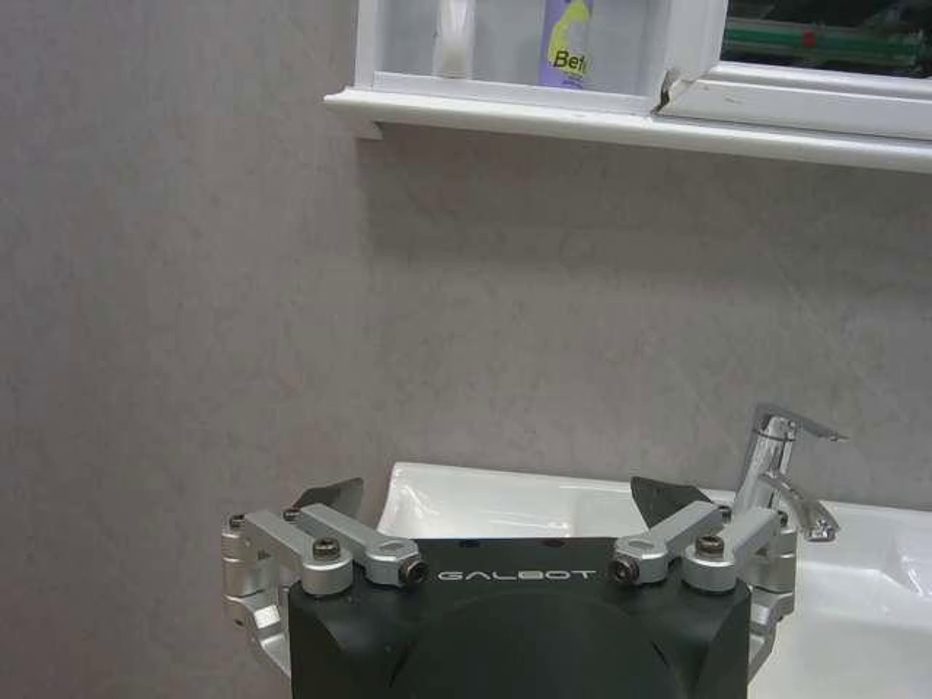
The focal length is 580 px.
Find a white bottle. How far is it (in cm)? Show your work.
Location: (455, 32)
Edges: (435, 38), (471, 39)
Apparent span = sqrt((471 - 435)**2 + (39 - 38)**2) = 36 px
True span ~ 3.3 cm
Depth = focal length * true span / apparent span = 580 * 3.3 / 36 = 53.2 cm
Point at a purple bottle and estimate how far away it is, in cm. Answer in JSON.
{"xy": [571, 35], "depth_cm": 52.4}
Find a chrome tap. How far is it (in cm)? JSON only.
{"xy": [779, 466], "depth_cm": 57.5}
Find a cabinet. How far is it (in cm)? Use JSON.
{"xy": [510, 115], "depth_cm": 50.0}
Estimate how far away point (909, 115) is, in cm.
50.1
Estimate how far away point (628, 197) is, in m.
0.62
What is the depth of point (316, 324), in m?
0.66
